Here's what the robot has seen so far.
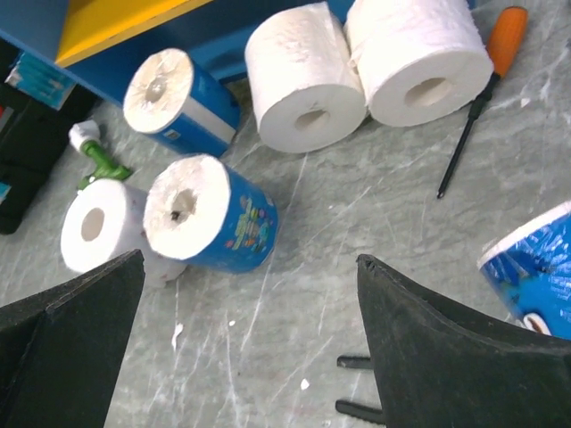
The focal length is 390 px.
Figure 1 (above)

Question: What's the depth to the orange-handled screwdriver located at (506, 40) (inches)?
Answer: 14.2 in.

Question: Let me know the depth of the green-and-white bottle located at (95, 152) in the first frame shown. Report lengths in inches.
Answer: 23.6 in.

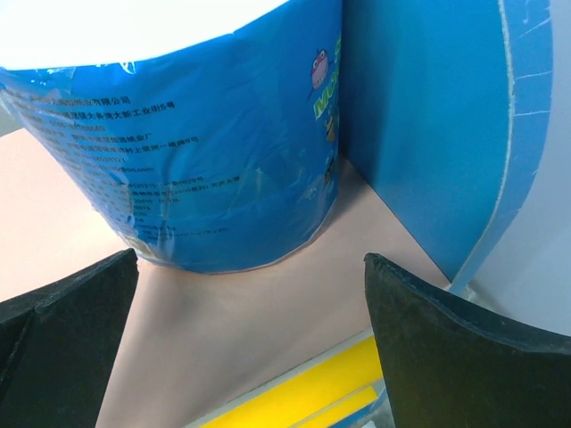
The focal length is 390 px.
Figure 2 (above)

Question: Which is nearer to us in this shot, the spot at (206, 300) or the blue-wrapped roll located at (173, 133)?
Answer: The blue-wrapped roll located at (173, 133).

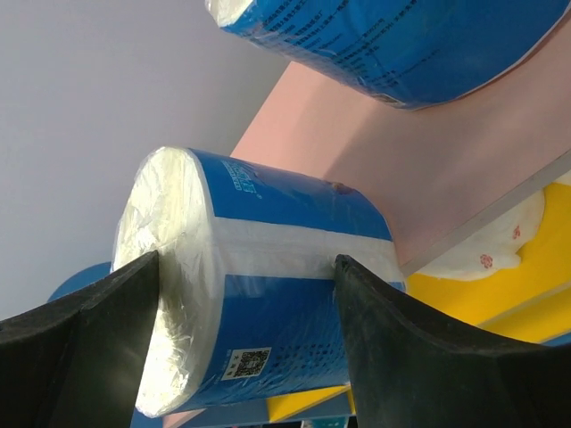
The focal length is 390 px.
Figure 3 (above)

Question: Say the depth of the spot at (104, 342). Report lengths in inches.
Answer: 3.7 in.

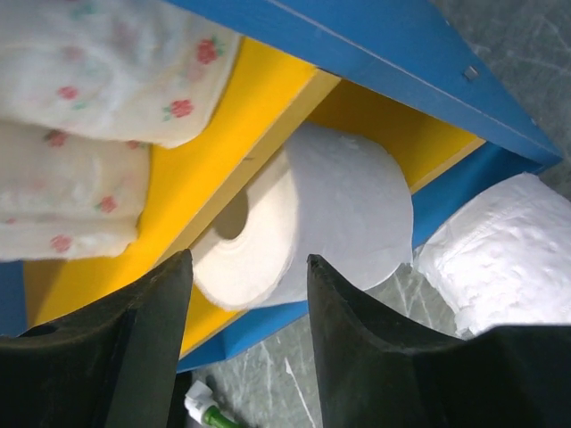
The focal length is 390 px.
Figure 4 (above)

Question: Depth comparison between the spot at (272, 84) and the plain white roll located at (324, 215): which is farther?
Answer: The plain white roll located at (324, 215).

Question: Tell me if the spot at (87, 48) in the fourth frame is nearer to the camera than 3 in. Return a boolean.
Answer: False

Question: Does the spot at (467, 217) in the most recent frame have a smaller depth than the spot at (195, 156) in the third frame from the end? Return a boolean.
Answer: False

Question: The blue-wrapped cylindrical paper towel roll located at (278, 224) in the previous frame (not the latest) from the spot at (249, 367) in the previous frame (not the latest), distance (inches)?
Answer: 2.0 in.

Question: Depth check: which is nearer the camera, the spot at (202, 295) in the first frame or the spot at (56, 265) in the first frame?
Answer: The spot at (202, 295) in the first frame.

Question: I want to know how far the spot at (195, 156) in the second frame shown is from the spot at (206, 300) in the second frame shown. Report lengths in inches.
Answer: 3.0 in.

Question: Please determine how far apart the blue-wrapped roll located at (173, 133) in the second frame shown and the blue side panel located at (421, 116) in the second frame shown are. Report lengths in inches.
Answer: 3.0 in.

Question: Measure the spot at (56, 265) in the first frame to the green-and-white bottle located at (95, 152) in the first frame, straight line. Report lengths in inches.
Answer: 8.0 in.

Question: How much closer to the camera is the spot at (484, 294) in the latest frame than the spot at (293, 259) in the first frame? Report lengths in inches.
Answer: 6.7 in.

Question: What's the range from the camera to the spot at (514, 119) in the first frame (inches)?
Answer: 14.2 in.

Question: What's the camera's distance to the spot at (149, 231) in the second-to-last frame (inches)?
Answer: 6.1 in.

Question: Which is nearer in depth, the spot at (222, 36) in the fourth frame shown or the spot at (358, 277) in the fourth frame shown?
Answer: The spot at (222, 36) in the fourth frame shown.

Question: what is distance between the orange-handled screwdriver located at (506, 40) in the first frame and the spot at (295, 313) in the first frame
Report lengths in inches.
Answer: 12.9 in.

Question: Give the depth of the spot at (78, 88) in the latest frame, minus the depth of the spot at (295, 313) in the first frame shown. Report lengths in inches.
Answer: -10.9 in.

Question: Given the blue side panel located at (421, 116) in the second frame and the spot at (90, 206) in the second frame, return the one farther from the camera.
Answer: The spot at (90, 206) in the second frame.

